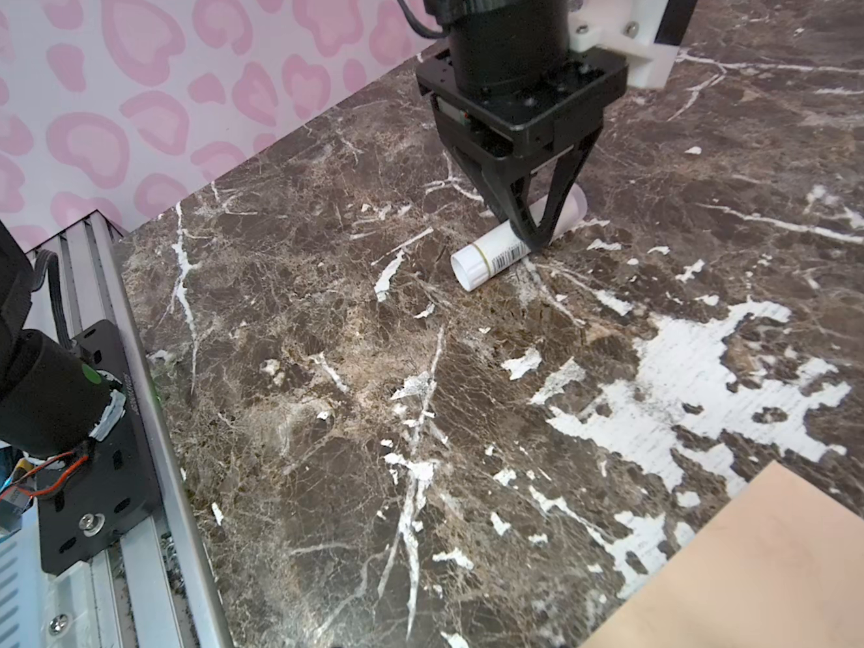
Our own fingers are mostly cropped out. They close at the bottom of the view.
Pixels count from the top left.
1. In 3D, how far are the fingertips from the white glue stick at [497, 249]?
approximately 235mm
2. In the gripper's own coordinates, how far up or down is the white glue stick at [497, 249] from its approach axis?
35mm up
